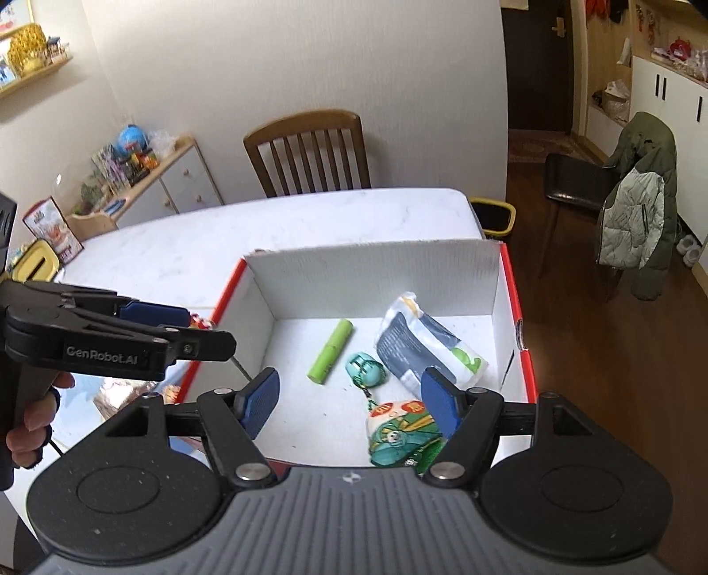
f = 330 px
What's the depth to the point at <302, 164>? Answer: Estimated at 1.206 m.
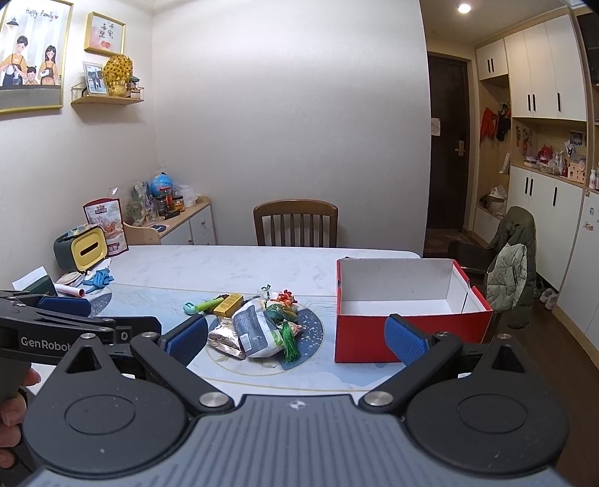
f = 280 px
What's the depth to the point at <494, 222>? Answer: Estimated at 2.374 m.
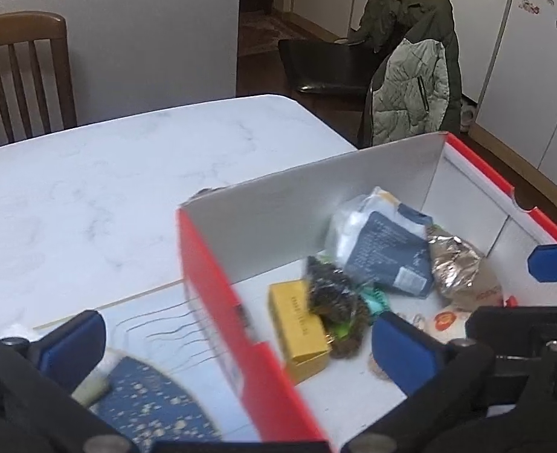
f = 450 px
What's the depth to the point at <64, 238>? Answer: Estimated at 0.415 m.
